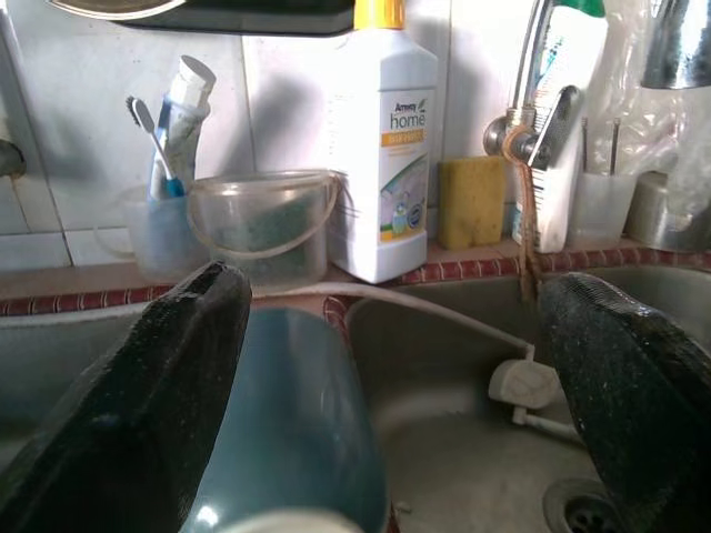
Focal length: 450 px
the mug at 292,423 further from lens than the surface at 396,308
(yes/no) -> No.
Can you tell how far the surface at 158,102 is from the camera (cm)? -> It's roughly 40.2 cm from the lens.
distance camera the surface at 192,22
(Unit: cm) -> About 36.6 cm.
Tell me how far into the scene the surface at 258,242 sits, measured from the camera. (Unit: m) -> The camera is 0.351 m from the surface at 258,242.
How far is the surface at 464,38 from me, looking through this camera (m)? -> I'd say 0.426 m.
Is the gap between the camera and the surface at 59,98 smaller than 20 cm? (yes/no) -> No.
